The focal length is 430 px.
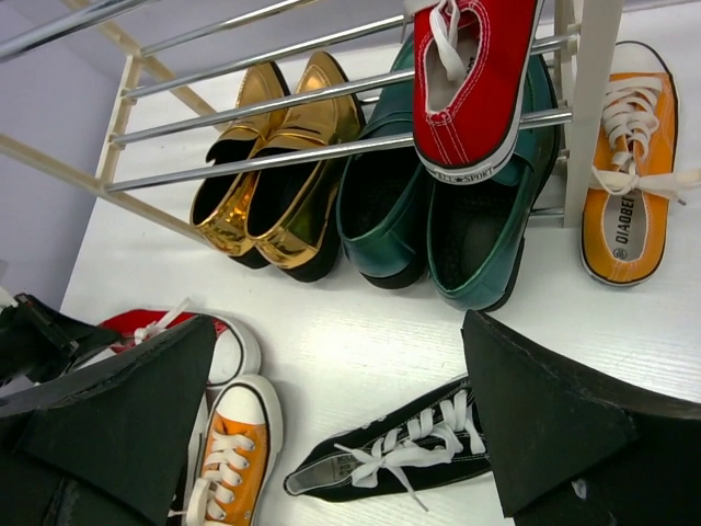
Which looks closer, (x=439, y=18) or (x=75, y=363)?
(x=439, y=18)

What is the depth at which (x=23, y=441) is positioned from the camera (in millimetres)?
63

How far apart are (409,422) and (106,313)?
52.9cm

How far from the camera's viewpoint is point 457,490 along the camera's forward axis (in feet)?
1.335

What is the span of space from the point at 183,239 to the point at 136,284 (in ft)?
0.344

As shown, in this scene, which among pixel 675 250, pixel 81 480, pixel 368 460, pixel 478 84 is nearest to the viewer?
pixel 81 480

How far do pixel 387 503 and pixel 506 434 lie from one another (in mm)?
375

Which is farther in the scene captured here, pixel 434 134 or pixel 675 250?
pixel 675 250

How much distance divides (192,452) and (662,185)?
0.537 meters

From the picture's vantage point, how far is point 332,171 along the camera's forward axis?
0.470 meters

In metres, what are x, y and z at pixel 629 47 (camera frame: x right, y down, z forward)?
(0.277, -0.219, 0.428)

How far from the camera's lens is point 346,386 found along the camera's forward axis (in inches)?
18.92

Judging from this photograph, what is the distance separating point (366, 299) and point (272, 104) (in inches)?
9.21

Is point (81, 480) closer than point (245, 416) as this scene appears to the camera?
Yes

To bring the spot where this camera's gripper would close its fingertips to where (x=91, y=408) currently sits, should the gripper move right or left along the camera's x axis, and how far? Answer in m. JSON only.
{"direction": "left", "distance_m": 0.043}

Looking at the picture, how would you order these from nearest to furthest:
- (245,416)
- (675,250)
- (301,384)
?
(675,250), (245,416), (301,384)

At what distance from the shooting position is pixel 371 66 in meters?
0.593

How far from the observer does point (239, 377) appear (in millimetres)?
482

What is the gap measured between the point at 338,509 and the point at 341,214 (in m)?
0.304

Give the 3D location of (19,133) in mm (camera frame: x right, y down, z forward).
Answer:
(-535, -213, 686)

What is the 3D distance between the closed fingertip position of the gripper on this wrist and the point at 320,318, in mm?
373

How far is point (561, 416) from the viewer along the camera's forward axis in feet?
0.261

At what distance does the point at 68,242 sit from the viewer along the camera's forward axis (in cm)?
76.6

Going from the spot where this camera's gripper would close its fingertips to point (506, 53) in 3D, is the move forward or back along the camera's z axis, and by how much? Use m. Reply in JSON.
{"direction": "forward", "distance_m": 0.097}

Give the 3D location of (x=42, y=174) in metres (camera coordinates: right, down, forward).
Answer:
(-0.525, -0.154, 0.722)

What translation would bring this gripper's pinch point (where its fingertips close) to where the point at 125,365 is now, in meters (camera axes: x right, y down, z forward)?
(-0.046, 0.003, -0.052)

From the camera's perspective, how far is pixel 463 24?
256 mm
